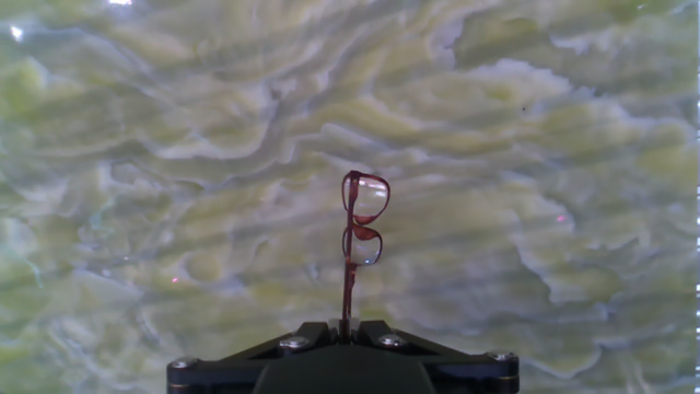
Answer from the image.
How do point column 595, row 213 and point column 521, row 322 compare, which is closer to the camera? Point column 595, row 213.
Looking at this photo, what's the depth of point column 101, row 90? 312 mm.
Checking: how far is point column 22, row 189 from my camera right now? 356 mm.
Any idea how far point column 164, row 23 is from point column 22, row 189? 174 mm.
